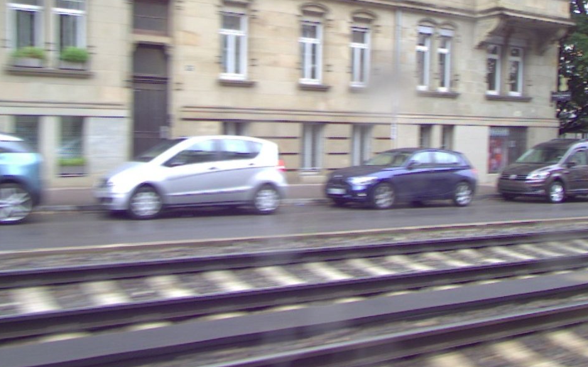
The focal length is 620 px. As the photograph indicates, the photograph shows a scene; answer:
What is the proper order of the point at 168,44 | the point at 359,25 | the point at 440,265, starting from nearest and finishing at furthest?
the point at 440,265, the point at 168,44, the point at 359,25

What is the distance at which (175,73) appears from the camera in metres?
16.4

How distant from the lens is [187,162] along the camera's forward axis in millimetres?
11739

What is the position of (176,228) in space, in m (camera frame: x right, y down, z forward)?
(-1.86, 0.68, 9.75)

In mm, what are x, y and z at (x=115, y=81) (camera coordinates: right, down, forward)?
(-4557, -2496, 15466)

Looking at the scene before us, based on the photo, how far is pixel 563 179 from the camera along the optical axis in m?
17.9

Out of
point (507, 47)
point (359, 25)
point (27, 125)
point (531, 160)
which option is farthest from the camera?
point (507, 47)

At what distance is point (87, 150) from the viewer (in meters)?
15.2

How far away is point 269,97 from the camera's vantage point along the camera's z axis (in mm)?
18034

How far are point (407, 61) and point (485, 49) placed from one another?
422cm

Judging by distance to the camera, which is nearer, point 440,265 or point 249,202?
point 440,265

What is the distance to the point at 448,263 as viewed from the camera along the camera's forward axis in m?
7.92

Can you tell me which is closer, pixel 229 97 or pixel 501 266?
pixel 501 266

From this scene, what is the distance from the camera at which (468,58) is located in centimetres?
2230

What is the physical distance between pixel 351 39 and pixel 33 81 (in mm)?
9988

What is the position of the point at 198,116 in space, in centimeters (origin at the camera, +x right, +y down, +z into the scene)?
(-264, -178, 1682)

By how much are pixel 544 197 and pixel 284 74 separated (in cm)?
817

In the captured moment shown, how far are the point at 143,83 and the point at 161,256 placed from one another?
10369mm

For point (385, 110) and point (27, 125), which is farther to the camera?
point (385, 110)

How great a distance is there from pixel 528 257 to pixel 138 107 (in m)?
11.4

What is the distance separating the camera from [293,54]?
18.3 metres

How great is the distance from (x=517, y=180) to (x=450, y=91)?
4.97m

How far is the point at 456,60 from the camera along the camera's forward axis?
72.0 ft
